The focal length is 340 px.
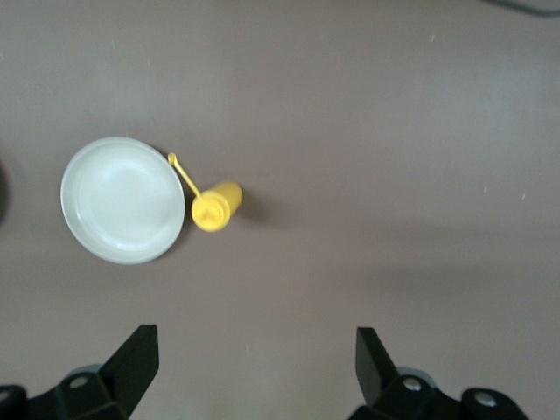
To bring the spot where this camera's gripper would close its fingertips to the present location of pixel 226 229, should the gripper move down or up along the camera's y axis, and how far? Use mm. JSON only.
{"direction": "up", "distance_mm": 30}

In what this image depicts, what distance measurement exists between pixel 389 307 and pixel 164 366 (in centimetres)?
41.6

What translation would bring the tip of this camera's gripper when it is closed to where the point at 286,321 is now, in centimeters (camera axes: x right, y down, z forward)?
(1.8, 13.2, 42.5)

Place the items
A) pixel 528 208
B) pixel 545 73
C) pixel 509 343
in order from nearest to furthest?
pixel 545 73 → pixel 528 208 → pixel 509 343

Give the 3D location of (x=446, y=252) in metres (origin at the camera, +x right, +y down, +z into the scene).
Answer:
(0.274, 0.068, 0.561)

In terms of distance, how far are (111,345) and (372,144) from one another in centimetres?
57.1

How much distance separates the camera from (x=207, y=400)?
623 mm

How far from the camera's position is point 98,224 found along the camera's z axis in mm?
555

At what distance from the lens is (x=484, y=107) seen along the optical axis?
516 millimetres

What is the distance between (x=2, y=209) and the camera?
0.561 m

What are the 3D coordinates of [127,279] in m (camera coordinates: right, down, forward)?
(-0.267, 0.117, 0.580)

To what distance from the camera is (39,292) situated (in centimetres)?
58.8

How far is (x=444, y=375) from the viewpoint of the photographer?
60.6 centimetres

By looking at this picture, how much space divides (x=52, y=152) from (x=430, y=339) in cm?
71.1

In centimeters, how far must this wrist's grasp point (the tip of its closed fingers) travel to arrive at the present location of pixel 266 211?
39.2

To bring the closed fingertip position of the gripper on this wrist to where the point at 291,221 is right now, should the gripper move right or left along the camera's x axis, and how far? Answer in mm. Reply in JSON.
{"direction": "right", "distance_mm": 26}

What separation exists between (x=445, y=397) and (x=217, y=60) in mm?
517

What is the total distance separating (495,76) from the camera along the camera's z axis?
0.507m

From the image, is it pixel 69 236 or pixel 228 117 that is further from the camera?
pixel 69 236

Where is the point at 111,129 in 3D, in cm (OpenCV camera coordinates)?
(-27.0, -13.0, 53.2)

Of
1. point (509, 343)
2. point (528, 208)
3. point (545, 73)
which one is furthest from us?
point (509, 343)

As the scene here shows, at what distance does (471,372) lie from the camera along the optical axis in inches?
23.75

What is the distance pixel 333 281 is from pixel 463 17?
17.62 inches

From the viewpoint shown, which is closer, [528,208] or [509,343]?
[528,208]

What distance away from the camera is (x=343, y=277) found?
22.51 inches

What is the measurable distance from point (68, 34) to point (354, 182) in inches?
19.36

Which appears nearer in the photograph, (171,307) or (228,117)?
(228,117)
